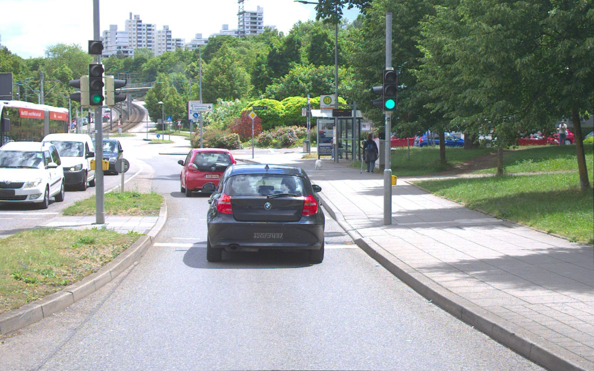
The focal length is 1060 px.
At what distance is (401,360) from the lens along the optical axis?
27.5 feet

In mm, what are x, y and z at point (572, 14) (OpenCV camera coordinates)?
(5644, -3377, 21555)

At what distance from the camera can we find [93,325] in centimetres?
994

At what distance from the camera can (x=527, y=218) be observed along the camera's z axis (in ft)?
68.4

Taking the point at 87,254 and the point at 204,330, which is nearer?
the point at 204,330

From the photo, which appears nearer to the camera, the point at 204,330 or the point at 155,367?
the point at 155,367

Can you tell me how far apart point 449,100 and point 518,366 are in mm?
32463

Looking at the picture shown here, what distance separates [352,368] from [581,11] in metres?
15.7

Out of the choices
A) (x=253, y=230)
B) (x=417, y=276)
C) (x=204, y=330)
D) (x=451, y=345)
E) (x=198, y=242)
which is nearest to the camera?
(x=451, y=345)

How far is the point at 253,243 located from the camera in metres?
14.4

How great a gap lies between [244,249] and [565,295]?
4.79 meters

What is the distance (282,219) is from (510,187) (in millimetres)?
14362

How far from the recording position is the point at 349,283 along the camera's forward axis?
13379 mm

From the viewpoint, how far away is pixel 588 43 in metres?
21.8

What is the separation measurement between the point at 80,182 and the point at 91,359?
2554cm

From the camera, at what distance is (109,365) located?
26.5 ft

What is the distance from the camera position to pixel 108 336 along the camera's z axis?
9.41m

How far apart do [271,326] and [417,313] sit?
1.73m

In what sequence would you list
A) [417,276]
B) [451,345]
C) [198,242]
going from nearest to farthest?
[451,345], [417,276], [198,242]

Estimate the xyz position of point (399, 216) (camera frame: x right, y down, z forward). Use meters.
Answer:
(2.10, 0.70, 21.41)

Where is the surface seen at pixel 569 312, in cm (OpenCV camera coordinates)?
(255, 121, 985)

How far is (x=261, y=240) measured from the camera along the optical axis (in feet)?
47.1

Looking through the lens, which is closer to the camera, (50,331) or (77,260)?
(50,331)
